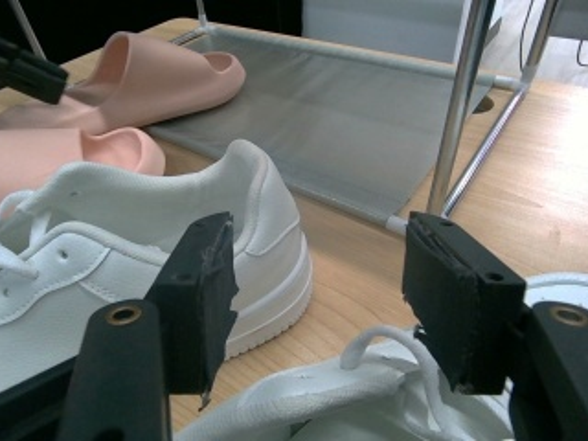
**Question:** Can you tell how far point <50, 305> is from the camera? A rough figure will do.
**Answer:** 17 centimeters

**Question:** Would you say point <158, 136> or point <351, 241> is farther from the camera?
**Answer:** point <158, 136>

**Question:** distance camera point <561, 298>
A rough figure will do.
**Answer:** 18 centimeters

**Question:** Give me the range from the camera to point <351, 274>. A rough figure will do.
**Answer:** 26 centimeters

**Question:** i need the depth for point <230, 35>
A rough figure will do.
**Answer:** 60 centimeters

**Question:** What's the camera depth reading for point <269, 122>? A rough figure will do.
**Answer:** 41 centimeters

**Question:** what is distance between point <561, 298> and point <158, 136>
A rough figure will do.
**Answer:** 36 centimeters

